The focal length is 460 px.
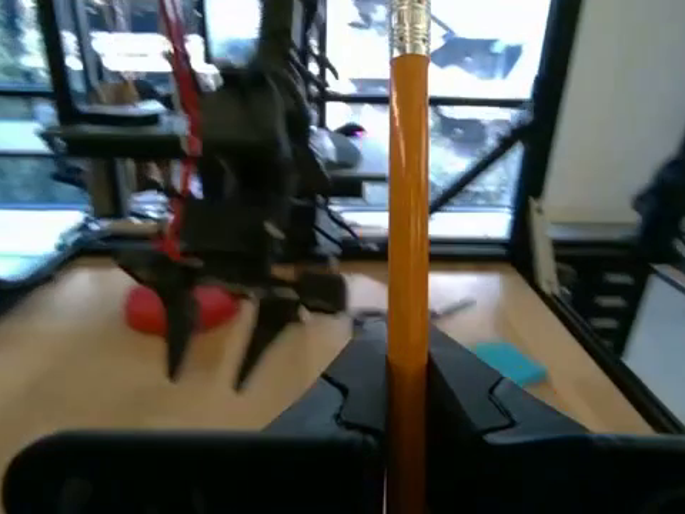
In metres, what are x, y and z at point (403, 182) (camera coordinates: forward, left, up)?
(0.083, -0.011, 0.013)

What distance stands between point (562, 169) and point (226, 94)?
3045 millimetres

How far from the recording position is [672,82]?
9.119 feet

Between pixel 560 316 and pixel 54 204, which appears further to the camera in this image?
pixel 54 204

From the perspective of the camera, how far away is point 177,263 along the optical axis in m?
0.381

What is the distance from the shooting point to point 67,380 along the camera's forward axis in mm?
481

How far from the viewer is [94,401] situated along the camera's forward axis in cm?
45.2

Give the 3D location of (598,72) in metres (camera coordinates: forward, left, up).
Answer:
(2.746, -1.531, 1.104)

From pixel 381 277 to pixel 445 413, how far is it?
663 millimetres

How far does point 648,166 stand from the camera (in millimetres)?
2954

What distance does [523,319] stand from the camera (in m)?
0.621

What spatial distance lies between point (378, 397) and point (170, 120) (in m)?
1.206

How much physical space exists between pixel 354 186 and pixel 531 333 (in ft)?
1.838

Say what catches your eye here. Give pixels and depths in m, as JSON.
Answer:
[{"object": "orange pencil", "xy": [410, 214], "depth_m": 0.083}]

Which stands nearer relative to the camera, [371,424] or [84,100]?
[371,424]

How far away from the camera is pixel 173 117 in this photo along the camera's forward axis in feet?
3.840

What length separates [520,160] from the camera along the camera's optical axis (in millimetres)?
728

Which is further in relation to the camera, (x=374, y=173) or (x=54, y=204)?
(x=54, y=204)
